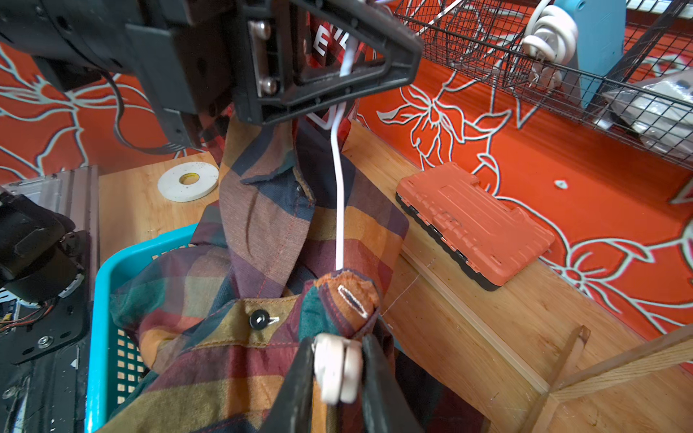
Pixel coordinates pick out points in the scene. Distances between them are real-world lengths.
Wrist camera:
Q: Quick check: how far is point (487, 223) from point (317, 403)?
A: ~51.1 centimetres
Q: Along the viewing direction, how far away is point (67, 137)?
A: ~51.6 centimetres
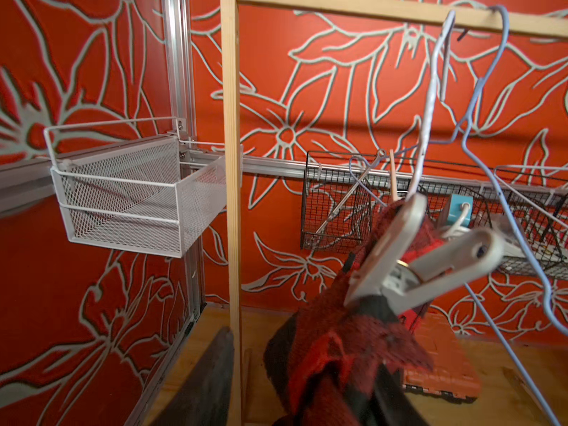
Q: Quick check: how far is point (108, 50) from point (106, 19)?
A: ~3.6 centimetres
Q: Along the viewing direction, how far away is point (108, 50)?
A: ~33.8 centimetres
